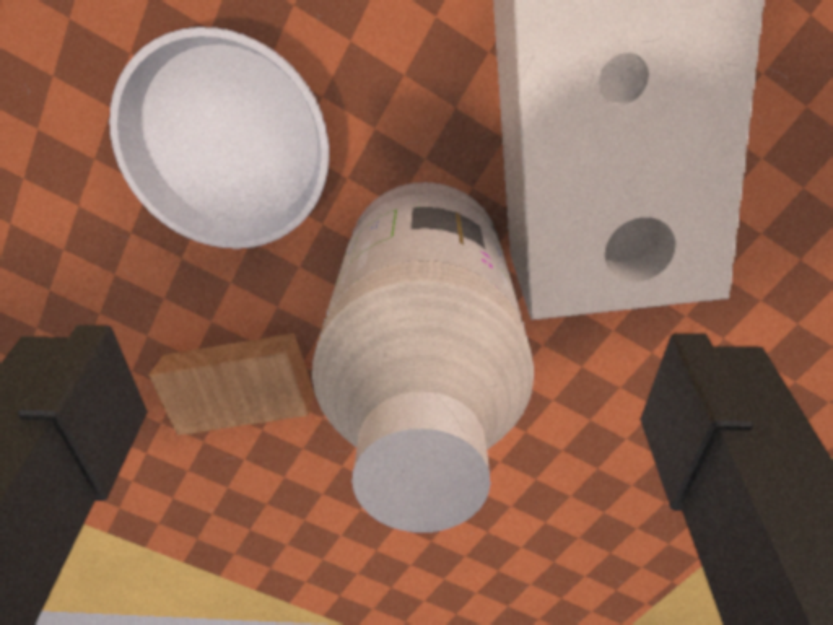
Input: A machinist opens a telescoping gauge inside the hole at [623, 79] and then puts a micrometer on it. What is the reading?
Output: 13 millimetres
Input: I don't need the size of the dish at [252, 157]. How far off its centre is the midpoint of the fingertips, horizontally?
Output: 67 millimetres
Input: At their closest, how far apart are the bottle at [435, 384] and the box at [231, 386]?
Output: 37 millimetres
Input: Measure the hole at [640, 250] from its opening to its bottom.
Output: 16 millimetres
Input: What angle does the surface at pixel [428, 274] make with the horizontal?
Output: 89 degrees
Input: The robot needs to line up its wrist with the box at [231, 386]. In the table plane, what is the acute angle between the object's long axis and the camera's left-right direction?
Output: 11 degrees
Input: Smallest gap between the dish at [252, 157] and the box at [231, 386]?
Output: 47 millimetres
